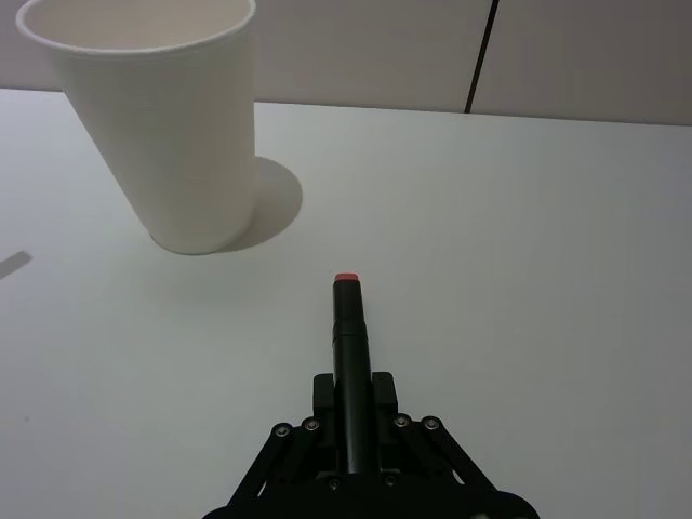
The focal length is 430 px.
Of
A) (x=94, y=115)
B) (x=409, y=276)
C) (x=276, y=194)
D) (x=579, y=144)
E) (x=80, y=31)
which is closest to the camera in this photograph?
(x=94, y=115)

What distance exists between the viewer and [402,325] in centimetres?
21.9

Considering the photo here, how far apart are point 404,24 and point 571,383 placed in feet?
0.831

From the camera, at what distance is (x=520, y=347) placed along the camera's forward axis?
212 mm

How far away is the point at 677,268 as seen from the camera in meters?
0.247

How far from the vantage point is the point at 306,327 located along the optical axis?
0.218 m

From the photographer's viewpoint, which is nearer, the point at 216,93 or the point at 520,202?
the point at 216,93

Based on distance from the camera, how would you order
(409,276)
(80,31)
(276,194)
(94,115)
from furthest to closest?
(276,194), (409,276), (80,31), (94,115)

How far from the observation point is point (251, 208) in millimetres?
243

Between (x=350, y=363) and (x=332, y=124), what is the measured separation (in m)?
0.216

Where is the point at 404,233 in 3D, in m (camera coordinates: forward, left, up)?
(0.260, -0.037, 0.016)

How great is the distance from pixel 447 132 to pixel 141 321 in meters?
0.247

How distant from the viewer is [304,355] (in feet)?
0.679

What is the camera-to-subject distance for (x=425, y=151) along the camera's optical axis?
0.308 metres

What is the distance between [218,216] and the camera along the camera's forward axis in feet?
0.732

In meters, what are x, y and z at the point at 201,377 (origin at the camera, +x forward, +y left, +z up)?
(0.199, 0.067, -0.055)

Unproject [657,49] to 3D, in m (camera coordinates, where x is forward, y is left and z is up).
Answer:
(0.300, -0.223, 0.150)

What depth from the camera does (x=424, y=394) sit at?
19.5cm

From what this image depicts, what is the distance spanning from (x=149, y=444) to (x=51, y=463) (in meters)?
0.039

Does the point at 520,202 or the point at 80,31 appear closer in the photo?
the point at 80,31

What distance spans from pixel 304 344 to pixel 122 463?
0.299 ft

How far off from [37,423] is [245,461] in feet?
0.311

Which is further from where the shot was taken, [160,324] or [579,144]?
[579,144]
